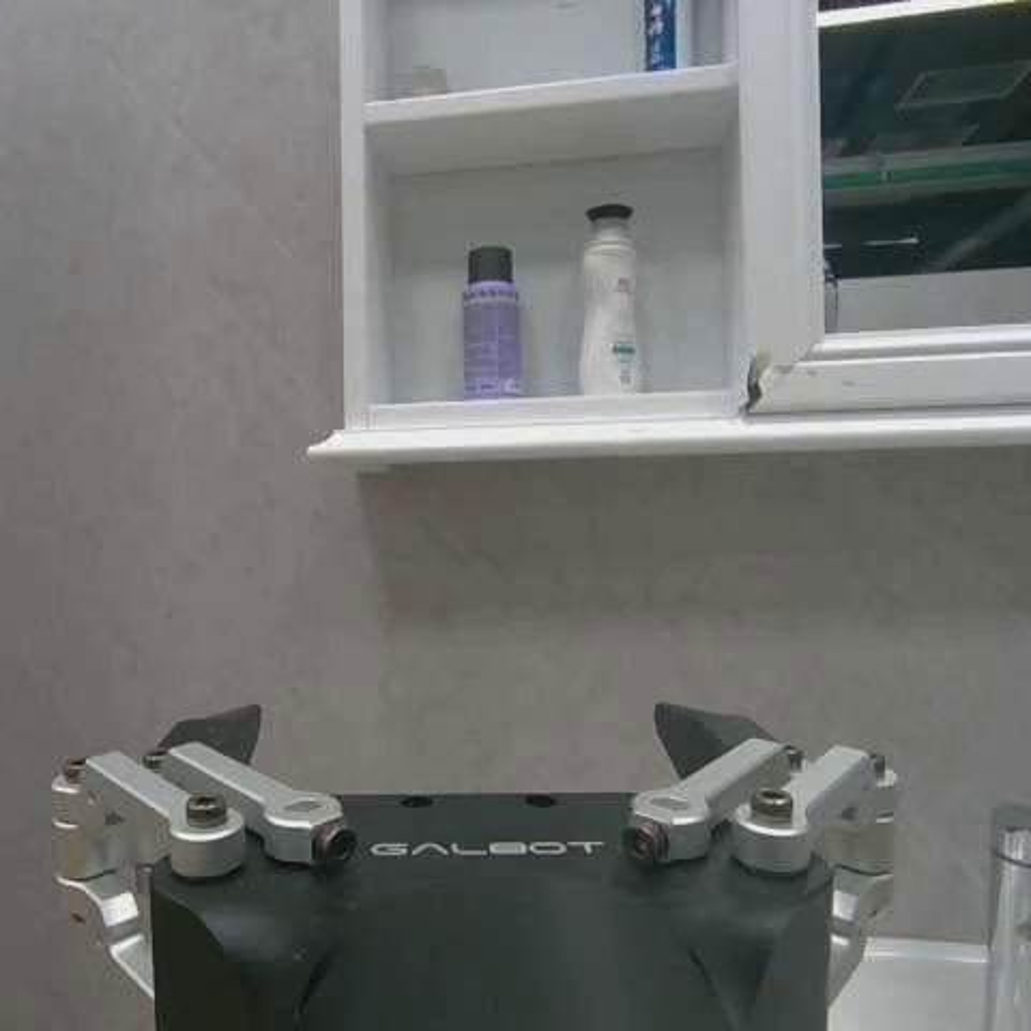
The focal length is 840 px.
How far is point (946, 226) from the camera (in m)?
0.554
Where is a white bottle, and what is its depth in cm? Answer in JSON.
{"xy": [611, 364], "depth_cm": 61.1}
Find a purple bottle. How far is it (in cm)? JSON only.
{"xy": [490, 295], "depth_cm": 62.3}
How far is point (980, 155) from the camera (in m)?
0.547
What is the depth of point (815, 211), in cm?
53.1
